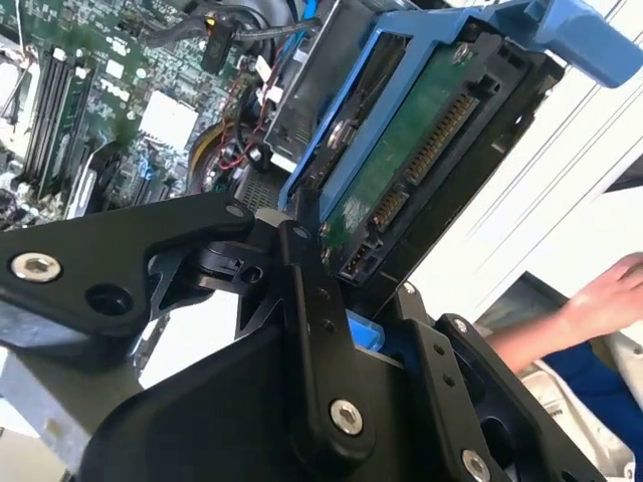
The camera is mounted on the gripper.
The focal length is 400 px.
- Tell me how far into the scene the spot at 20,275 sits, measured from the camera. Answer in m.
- 0.063 metres
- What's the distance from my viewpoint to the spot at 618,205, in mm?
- 560 millimetres
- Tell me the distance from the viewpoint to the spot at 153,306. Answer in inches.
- 3.7 inches
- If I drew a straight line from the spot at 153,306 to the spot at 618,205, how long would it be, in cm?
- 66.1 centimetres
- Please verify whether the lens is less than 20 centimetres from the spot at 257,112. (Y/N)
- N
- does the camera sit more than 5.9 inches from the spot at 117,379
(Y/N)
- N
